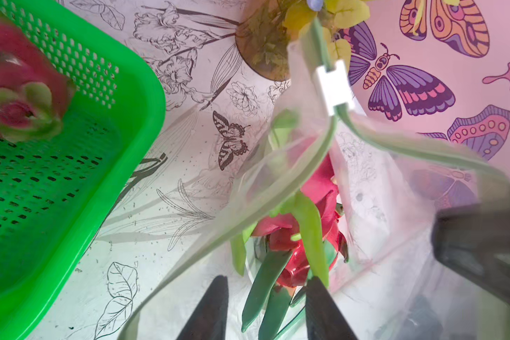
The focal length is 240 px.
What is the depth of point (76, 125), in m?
0.278
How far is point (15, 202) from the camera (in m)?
0.234
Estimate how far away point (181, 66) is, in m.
0.375
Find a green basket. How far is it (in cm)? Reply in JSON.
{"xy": [31, 195], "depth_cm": 24.1}
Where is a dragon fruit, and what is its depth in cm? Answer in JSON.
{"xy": [7, 96], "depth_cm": 18.9}
